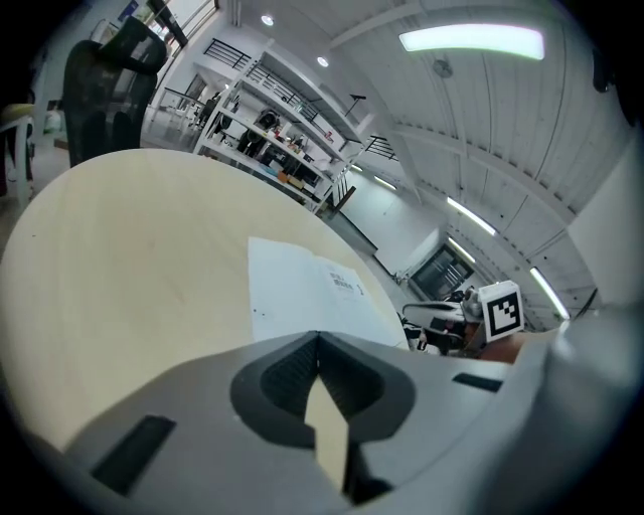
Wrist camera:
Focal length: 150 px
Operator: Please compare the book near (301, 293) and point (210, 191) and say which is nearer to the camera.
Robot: the book near (301, 293)
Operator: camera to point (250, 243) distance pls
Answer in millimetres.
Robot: about 278 millimetres
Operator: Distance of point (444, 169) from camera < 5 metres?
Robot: yep
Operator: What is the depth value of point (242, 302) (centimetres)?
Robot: about 18.1 centimetres
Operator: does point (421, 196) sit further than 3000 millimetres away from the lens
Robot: yep
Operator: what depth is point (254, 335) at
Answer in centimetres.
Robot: about 15.8 centimetres
